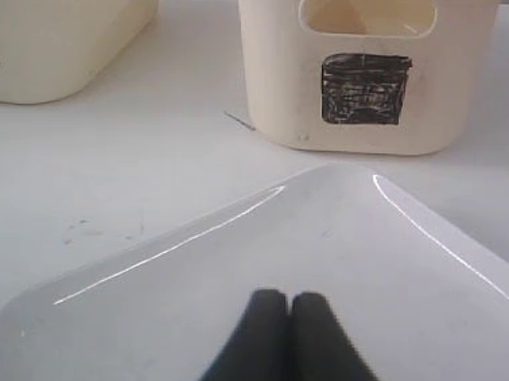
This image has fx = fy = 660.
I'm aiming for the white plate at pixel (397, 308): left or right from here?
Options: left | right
right
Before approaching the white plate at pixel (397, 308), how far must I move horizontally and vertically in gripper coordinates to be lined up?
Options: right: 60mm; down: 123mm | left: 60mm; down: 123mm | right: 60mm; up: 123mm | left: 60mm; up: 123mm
right: 60mm; down: 123mm
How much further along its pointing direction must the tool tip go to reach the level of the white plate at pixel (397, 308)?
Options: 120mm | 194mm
194mm
